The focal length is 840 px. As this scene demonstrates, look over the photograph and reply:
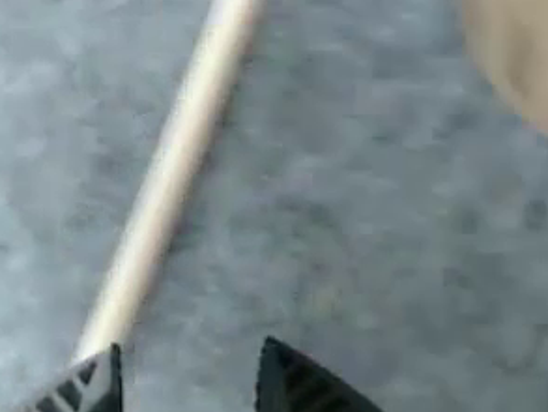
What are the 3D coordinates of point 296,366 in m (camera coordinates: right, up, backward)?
(0.003, -0.024, -0.125)

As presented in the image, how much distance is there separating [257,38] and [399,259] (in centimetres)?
4.2

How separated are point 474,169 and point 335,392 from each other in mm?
39

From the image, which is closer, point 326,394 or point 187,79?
point 326,394

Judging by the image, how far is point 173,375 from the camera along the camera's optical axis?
0.457 ft

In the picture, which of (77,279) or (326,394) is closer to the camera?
(326,394)

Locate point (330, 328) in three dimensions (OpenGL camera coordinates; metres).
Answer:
(0.009, -0.019, -0.134)

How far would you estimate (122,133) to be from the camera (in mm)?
143

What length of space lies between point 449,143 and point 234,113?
34mm

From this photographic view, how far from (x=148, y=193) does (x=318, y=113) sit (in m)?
0.031

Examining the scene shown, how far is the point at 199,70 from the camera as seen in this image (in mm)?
139

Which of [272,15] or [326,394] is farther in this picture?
[272,15]

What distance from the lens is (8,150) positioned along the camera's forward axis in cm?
14.8

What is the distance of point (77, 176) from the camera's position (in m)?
0.145

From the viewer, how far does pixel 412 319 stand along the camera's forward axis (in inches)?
5.15

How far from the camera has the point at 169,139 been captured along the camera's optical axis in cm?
14.0

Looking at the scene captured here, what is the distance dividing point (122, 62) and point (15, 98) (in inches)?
0.84

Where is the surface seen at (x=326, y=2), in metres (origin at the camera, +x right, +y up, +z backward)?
(0.008, 0.032, -0.135)

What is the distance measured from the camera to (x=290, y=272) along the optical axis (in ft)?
0.444

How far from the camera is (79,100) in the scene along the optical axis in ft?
0.476

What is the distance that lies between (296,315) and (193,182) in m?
0.028
